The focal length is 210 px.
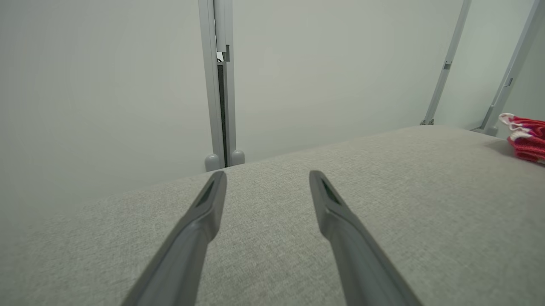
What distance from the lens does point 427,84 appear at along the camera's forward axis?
3.054 ft

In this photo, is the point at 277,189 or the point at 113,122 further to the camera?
the point at 113,122

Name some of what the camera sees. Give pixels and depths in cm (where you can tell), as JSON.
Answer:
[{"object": "vertical post", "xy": [221, 85], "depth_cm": 51.5}, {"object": "garment", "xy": [526, 140]}]

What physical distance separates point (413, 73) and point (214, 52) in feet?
2.67

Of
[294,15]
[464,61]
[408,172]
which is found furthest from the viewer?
[464,61]

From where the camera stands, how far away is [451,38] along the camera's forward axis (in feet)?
2.86

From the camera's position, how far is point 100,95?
0.39 m

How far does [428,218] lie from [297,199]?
0.346ft

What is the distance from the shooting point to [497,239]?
144 millimetres

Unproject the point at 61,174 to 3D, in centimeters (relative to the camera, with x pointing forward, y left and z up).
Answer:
(41.0, 43.5, -2.5)

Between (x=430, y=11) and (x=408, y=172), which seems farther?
(x=430, y=11)

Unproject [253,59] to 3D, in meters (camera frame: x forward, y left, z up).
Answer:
(0.508, 0.047, 0.254)

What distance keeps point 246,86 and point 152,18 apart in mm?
233

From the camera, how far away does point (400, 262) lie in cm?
12.7

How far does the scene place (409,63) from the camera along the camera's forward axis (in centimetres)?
80.3

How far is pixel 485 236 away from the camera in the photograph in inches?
5.78

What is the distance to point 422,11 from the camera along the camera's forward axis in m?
0.72

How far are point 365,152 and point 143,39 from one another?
0.45 metres
